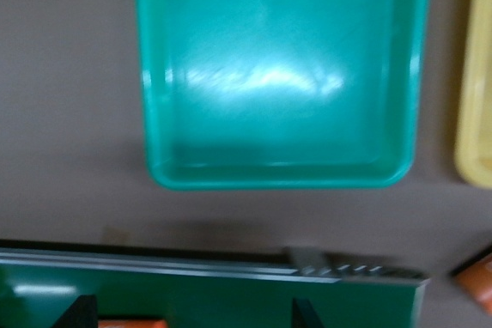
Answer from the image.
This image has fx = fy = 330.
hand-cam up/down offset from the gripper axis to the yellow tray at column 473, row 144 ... Up: 80 millimetres
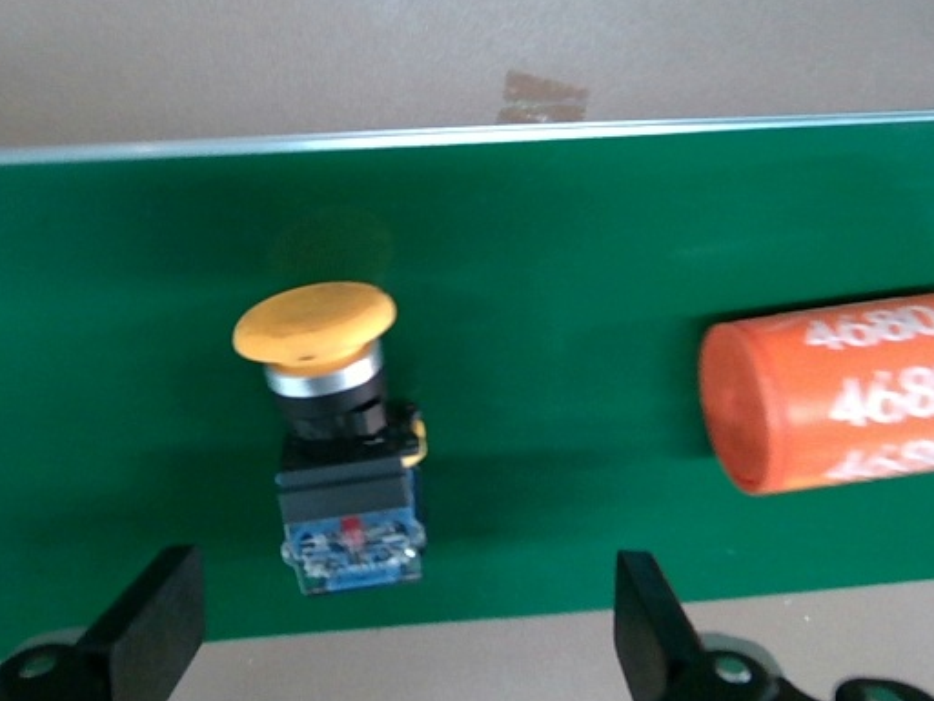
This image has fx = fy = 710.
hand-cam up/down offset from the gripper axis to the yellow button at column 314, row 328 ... Up: 55 millimetres
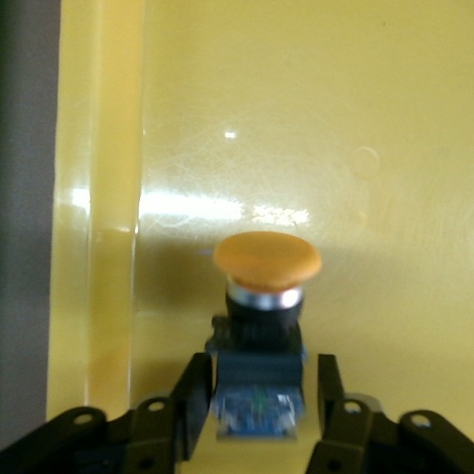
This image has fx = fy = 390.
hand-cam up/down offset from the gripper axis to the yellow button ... Up: 54 millimetres
